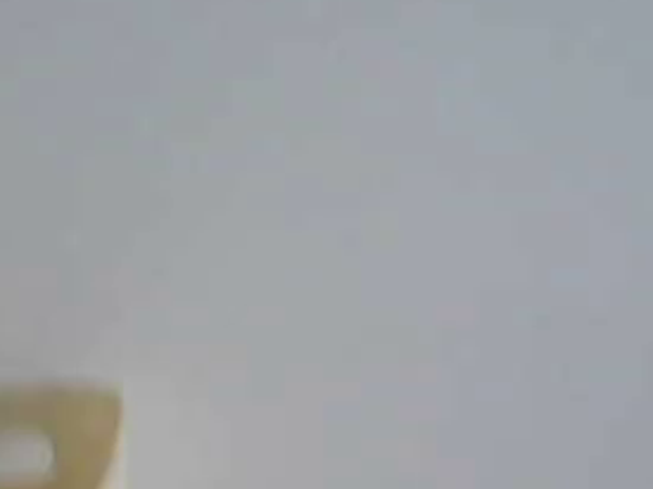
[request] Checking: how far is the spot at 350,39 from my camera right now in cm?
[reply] 64.9
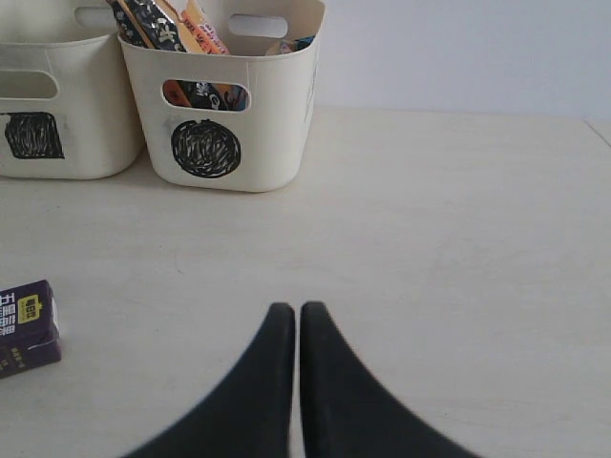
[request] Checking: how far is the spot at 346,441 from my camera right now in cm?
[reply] 6.2
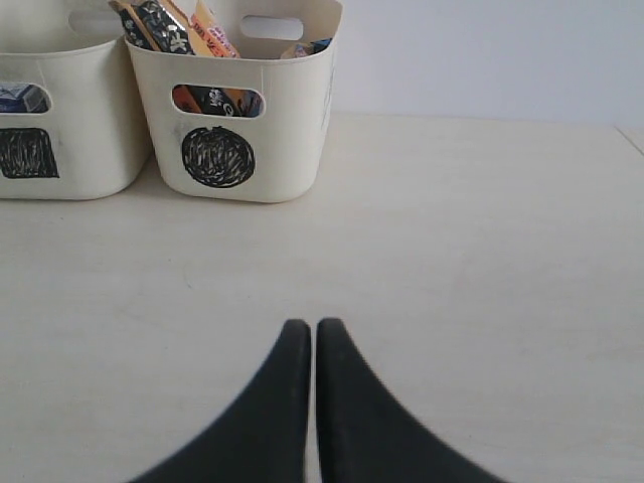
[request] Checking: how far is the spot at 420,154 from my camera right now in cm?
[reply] 58.1
